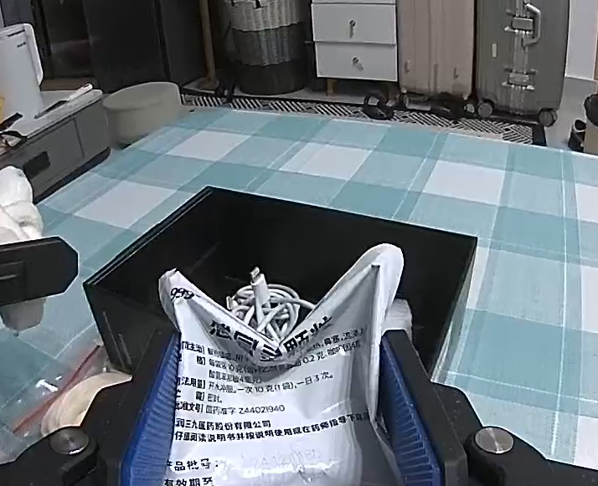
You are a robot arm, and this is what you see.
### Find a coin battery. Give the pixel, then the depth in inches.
No coin battery visible.

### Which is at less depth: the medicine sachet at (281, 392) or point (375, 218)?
The medicine sachet at (281, 392).

